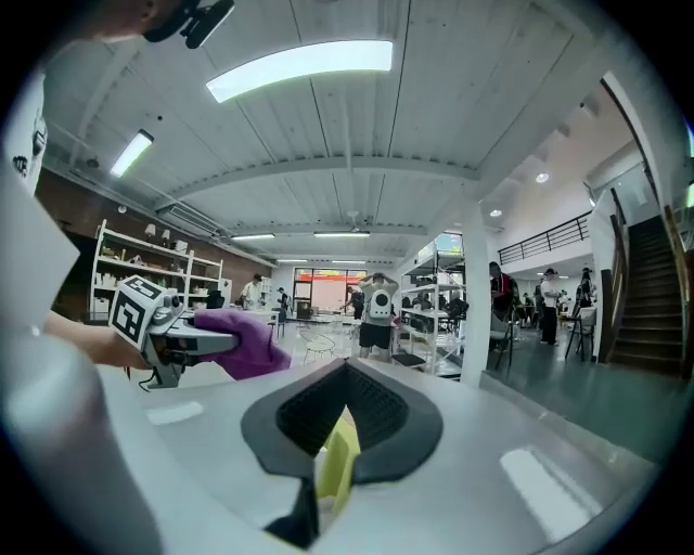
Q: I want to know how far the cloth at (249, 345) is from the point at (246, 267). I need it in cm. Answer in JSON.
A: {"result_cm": 616.6}
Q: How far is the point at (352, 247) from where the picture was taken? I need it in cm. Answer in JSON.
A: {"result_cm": 488.8}
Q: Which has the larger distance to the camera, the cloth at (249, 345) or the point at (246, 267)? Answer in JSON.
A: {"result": "point at (246, 267)"}
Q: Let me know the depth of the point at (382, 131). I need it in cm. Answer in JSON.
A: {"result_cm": 133.6}
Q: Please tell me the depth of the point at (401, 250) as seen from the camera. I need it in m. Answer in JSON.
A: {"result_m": 4.885}
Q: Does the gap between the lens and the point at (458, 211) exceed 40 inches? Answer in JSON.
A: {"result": true}
